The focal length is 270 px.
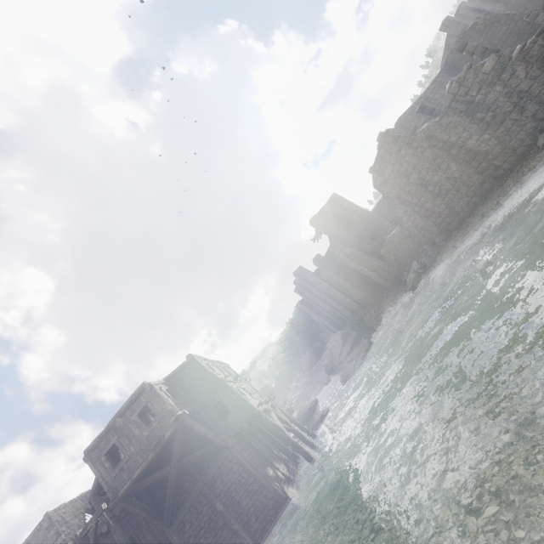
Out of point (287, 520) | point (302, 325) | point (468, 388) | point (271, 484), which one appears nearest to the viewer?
point (468, 388)

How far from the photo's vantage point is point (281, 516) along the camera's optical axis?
14008 mm

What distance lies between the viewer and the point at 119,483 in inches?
539

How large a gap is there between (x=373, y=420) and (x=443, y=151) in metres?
14.9

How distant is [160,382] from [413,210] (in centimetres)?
2086

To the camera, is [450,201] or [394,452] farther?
[450,201]

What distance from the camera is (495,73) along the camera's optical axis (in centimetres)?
1171

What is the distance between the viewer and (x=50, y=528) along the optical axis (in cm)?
2133

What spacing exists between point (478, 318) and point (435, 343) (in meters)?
2.76

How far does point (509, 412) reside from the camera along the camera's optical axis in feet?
17.9

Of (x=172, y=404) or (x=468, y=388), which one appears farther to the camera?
(x=172, y=404)

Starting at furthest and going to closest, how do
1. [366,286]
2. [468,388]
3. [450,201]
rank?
[366,286] > [450,201] > [468,388]

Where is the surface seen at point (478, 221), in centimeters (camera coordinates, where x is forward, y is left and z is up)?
(1531, -1160, 285)

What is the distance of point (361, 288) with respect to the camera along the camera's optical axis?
112ft

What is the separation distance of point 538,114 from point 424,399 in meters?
13.1

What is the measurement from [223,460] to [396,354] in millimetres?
11837

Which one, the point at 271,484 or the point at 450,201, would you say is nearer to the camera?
the point at 271,484

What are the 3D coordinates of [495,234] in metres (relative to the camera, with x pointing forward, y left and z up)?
(12.69, -10.41, 1.76)

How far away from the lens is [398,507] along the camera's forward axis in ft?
21.7

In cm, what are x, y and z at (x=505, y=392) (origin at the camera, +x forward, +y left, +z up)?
(587, -504, -260)

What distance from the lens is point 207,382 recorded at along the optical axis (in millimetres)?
17203

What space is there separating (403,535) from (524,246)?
9806 millimetres

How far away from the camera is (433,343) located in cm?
1203
